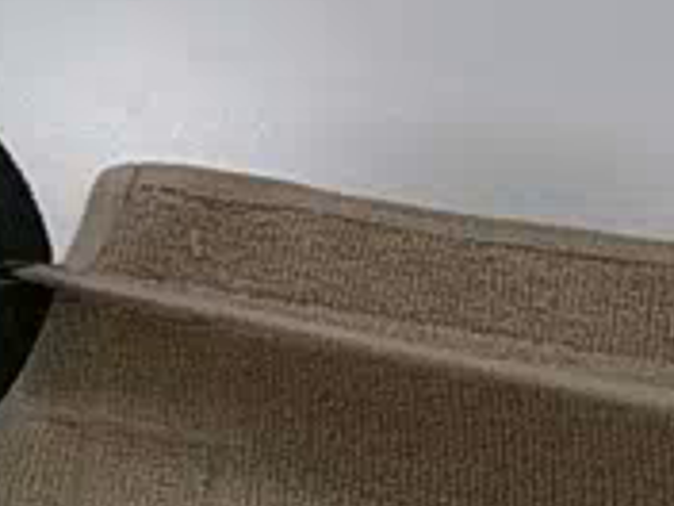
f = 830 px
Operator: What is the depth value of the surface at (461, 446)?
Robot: 18.4 centimeters from the camera.
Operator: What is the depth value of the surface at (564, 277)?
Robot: 20.2 centimeters from the camera.
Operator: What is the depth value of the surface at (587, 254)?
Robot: 20.5 centimeters from the camera.
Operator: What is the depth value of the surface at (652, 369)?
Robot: 19.0 centimeters from the camera.
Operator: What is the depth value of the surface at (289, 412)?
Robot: 19.2 centimeters from the camera.
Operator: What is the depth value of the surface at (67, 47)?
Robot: 26.7 centimeters from the camera.
